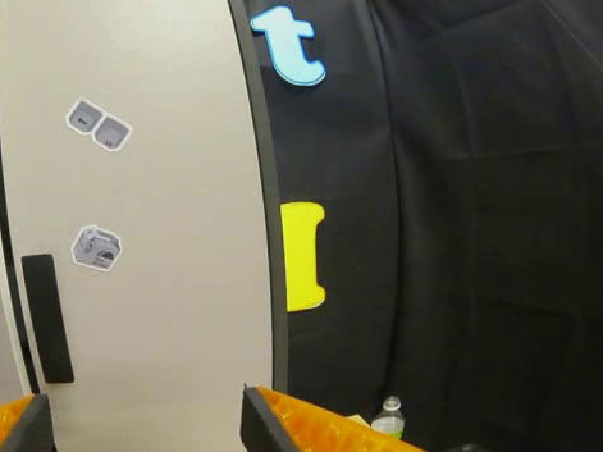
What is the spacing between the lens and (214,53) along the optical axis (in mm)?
379

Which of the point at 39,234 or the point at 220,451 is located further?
the point at 220,451

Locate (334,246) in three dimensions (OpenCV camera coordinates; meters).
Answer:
(0.100, 0.066, 1.206)

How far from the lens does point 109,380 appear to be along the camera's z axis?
351 millimetres

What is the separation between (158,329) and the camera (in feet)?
1.206

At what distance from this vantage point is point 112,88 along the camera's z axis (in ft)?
1.104

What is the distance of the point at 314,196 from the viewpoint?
3.813ft

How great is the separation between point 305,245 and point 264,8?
2.583 ft

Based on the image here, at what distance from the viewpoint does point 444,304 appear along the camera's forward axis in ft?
3.814

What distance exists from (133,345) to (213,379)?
3.77 inches

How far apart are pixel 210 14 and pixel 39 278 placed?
0.351 m

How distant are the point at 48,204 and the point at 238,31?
0.930ft

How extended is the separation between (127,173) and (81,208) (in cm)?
5.7

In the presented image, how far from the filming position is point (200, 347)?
38.7 centimetres

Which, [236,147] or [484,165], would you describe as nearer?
[236,147]

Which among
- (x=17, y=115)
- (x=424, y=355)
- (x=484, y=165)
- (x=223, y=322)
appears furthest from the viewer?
(x=424, y=355)

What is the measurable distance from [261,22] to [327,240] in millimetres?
723

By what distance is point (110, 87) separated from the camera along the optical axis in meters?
0.336

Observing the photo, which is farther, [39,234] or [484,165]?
[484,165]

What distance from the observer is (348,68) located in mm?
1203

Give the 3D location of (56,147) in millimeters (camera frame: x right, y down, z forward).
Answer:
(-216, -83, 316)

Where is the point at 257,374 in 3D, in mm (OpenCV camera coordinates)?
(-36, 179, 416)

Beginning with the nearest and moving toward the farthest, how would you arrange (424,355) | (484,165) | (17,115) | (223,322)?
1. (17,115)
2. (223,322)
3. (484,165)
4. (424,355)
